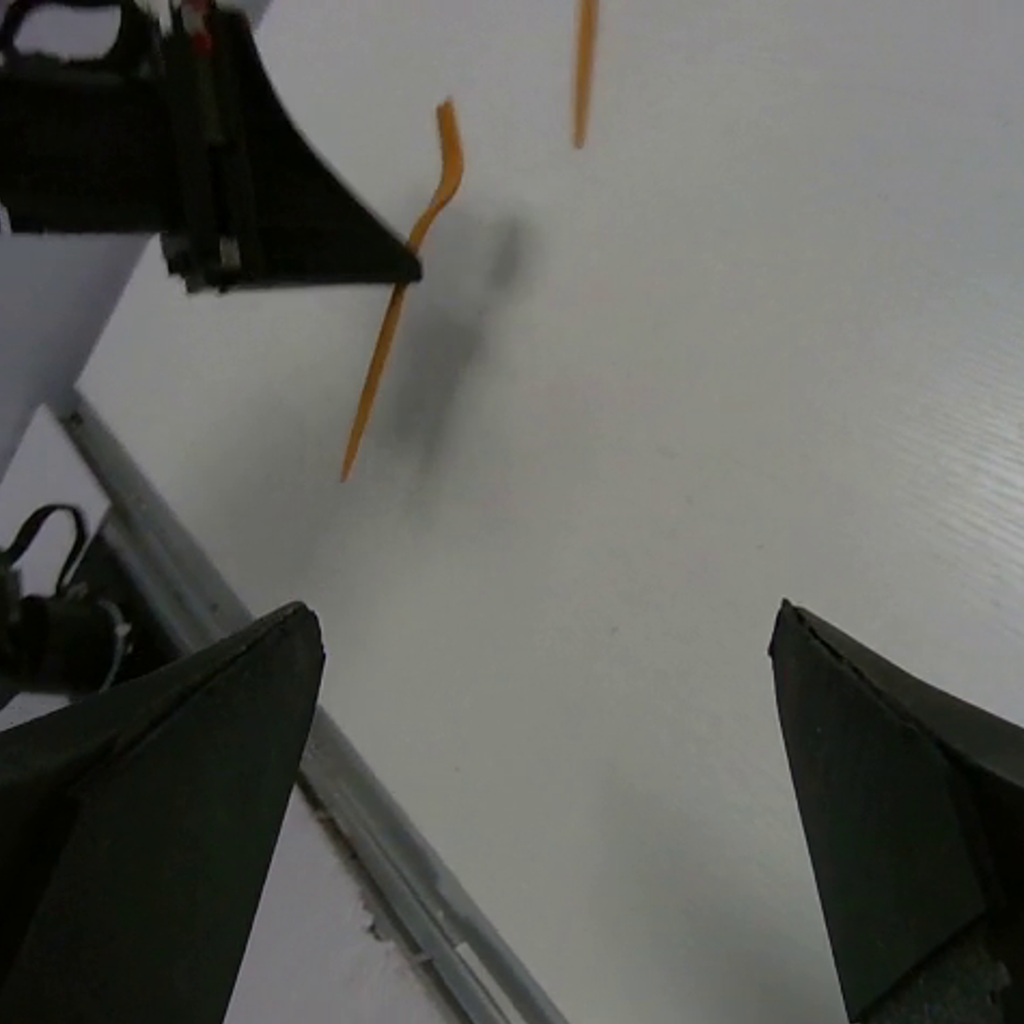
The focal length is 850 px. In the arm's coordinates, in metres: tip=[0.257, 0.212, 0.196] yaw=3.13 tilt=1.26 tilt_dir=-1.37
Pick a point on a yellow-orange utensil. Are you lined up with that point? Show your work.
Yellow-orange utensil: at (449, 141)
Where the gripper would land if lowered straight down: (852, 713)
Gap right in the picture ≈ -0.190 m
Gap up in the picture ≈ 0.325 m
Picture right, in the arm's axes = (cos(yaw), sin(yaw)) = (cos(3.13), sin(3.13)) = (-1.000, 0.012)
Picture up, in the arm's axes = (-sin(yaw), cos(yaw)) = (-0.012, -1.000)
Move = gap right × picture right + gap up × picture up = -0.190 × (-1.000, 0.012) + 0.325 × (-0.012, -1.000) = (0.186, -0.327) m
New position = tip + move = (0.257, 0.212) + (0.186, -0.327) = (0.443, -0.115) m
Distance to move = √(0.186² + (-0.327)²) = 0.376 m
Lined up (within 0.02 m)? 0.376 ≥ 0.02, so no
